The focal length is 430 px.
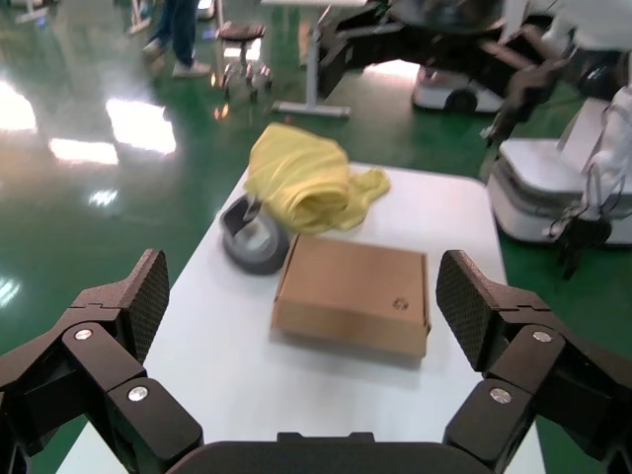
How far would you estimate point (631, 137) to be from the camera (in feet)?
4.93

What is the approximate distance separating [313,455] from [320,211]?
0.88m

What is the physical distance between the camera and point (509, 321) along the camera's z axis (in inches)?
4.68

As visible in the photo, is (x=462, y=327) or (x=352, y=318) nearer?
(x=462, y=327)

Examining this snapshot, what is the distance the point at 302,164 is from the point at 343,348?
473mm

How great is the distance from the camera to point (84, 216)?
218.4 centimetres

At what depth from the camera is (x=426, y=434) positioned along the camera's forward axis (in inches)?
21.98

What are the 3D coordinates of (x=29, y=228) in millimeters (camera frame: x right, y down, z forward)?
(-1473, -44, 2072)

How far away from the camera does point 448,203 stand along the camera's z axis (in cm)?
104.8

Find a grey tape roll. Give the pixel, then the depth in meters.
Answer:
(255, 238), 0.802 meters

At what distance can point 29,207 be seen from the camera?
7.153 feet

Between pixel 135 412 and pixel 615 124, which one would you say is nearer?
pixel 135 412

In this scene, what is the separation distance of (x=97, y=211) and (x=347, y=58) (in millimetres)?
2298

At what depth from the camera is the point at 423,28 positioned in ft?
0.96

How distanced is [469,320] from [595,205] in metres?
1.84

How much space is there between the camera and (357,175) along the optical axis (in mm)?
1071

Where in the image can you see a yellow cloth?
(314, 183)

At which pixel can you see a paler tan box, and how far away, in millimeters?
[353,290], 697 millimeters

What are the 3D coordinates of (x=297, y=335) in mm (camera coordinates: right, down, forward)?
(-30, 152, 664)
